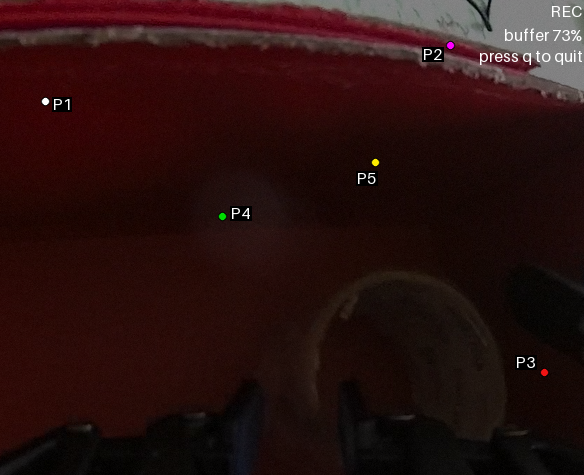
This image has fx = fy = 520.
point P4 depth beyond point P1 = 4 in.
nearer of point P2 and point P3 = Point P2.
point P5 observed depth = 7 in.
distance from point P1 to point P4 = 4 in.
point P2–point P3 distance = 6 in.
